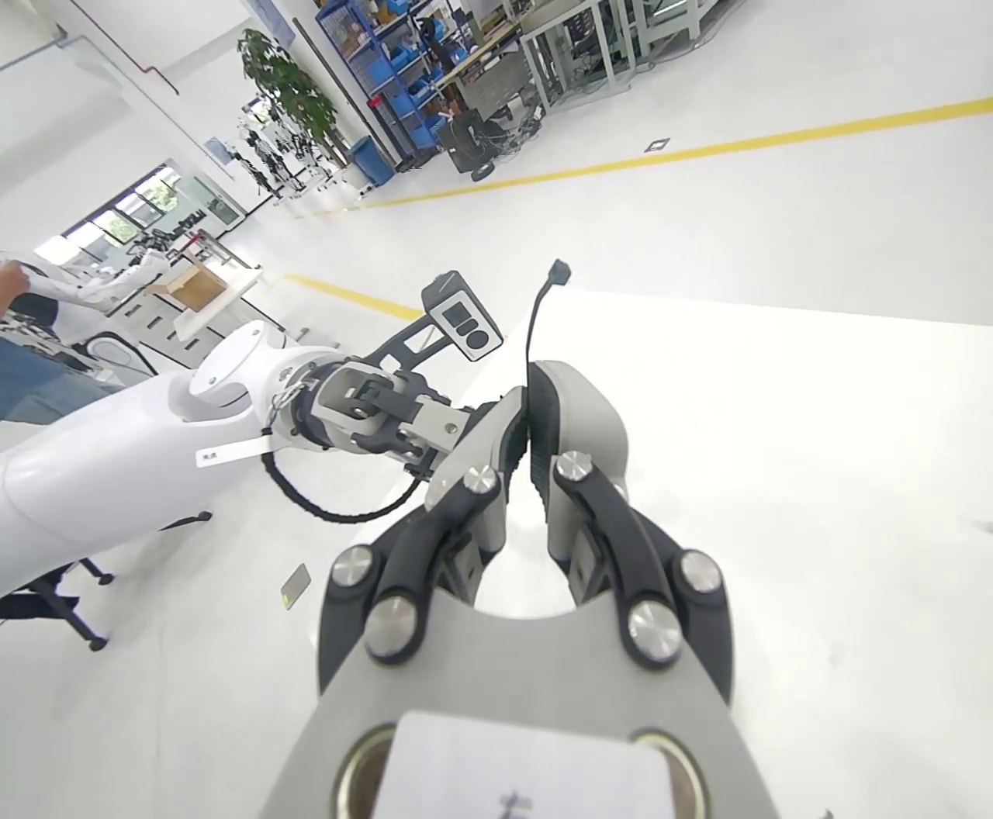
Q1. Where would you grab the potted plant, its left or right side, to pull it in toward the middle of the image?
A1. right

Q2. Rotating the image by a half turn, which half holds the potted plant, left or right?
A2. right

